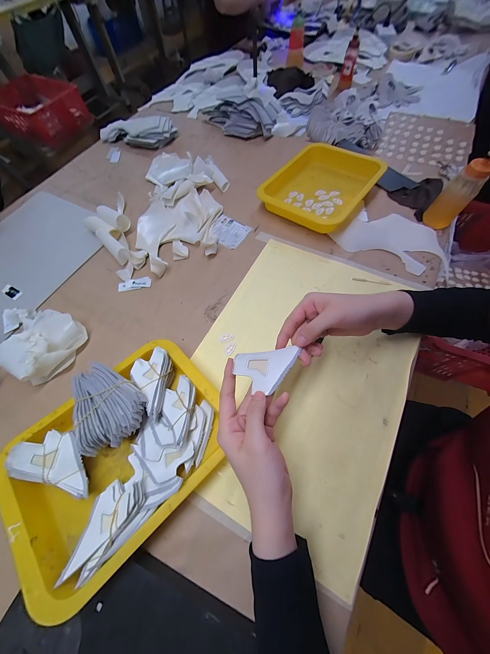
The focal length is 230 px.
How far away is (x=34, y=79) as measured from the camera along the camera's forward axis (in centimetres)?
145.2

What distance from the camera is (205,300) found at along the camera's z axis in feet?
1.38

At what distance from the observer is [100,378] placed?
0.971 ft

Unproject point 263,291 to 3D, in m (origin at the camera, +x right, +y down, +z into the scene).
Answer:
(0.034, -0.066, 0.426)

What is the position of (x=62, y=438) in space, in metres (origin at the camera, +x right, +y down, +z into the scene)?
(-0.228, 0.139, 0.283)

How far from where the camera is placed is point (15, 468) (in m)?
0.24

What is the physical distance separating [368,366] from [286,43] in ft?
4.80

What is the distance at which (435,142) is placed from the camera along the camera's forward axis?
64.2 cm

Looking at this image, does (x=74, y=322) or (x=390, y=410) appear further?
(x=74, y=322)

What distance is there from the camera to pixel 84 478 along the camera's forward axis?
0.27 meters

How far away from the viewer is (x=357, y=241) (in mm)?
454

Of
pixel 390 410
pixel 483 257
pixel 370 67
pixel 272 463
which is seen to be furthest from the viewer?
pixel 370 67

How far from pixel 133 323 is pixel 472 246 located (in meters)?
1.15

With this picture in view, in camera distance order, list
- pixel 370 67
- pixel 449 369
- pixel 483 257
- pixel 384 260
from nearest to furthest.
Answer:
pixel 384 260 < pixel 449 369 < pixel 483 257 < pixel 370 67

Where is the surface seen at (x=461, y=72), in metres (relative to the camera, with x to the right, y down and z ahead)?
(0.762, -0.894, 0.796)

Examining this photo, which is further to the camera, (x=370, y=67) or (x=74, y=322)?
(x=370, y=67)

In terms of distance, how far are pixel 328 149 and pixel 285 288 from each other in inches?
15.02

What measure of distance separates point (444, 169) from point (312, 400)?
0.61m

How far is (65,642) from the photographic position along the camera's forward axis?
22.9 cm

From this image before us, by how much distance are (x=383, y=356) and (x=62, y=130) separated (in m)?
2.12

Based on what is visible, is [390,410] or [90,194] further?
[90,194]

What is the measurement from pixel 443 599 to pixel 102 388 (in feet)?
1.71

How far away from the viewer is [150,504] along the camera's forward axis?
0.26 meters
